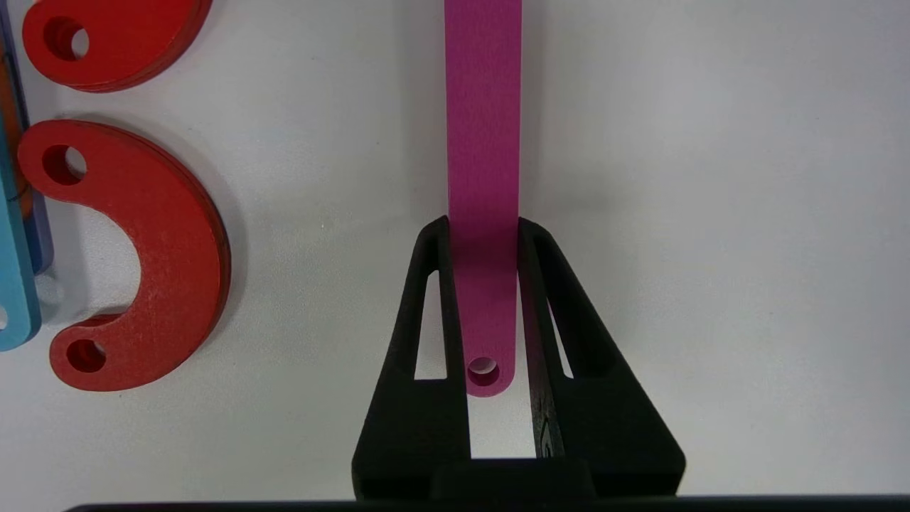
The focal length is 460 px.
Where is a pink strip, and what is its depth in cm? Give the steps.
Location: (481, 276)
Edges: (448, 198), (518, 198)
Size in the image = 518 - 448 = 70 px
Real size ≈ 1.7 cm
Depth = focal length × real size / size in the image = 460 × 1.7 / 70 = 11.2 cm
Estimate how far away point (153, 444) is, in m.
0.138
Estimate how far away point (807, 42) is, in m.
0.126
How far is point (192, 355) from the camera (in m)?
0.133
